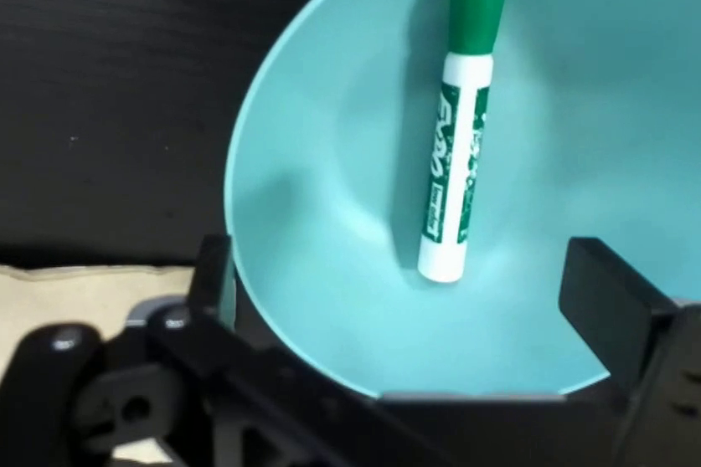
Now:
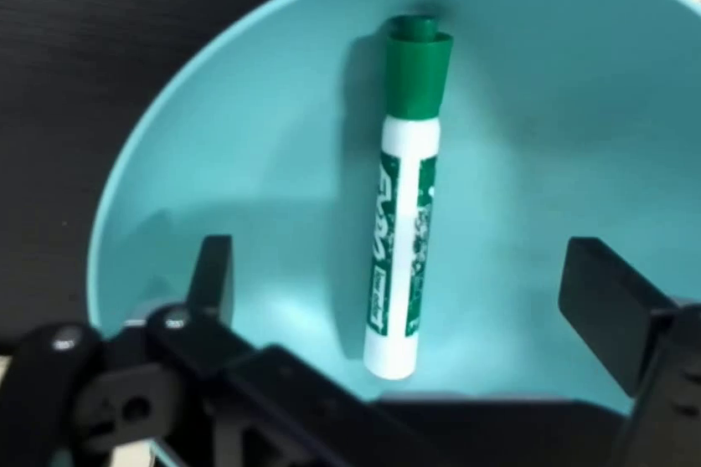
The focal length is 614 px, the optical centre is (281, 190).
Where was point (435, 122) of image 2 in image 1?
[490, 57]
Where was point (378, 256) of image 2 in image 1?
[437, 174]
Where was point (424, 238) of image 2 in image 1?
[476, 157]
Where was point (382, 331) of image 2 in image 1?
[437, 239]
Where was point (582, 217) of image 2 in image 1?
[606, 145]
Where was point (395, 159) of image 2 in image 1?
[455, 88]
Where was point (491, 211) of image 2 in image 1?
[529, 139]
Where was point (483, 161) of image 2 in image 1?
[524, 95]
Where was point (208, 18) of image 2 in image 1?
out of view
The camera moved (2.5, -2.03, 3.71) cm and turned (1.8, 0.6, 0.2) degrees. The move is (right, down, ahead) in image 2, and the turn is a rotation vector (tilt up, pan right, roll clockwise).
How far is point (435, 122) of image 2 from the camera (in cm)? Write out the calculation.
In image 1: (490, 57)
Lens distortion: small
With the camera's turn undone = (490, 57) rotated by (-1.8, -0.6, -0.2) degrees = (481, 77)
Shift in x = 481 − 435 = 46 px
Pixels from centre = 481 − 281 = 200 px
Depth = (focal length × move right − pixels from centre × move ahead) / shift = (614 × 2.5 − 200 × 3.71) / 46 = (1535 − 742) / 46 = 793 / 46 = 17.2 cm
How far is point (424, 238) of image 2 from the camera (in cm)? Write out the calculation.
In image 1: (476, 157)
Lens distortion: small
With the camera's turn undone = (476, 157) rotated by (-1.8, -0.6, -0.2) degrees = (469, 176)
Shift in y = 176 − 238 = -62 px
Pixels from centre = 176 − 190 = -14 px
Depth = (focal length × move down − pixels from centre × move ahead) / shift = (614 × (-2.03) − (-14) × 3.71) / (-62) = (-1246.42 − (-51.94)) / (-62) = -1194.48 / (-62) = 19.3 cm
